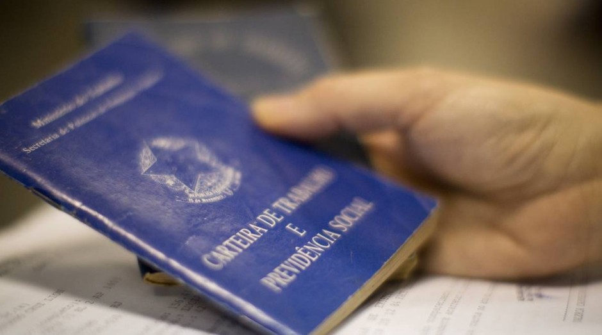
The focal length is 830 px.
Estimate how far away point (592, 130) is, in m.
0.245
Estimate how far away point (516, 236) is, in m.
0.252
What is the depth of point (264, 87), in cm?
31.0
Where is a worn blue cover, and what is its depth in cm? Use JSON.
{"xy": [237, 45], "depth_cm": 31.5}
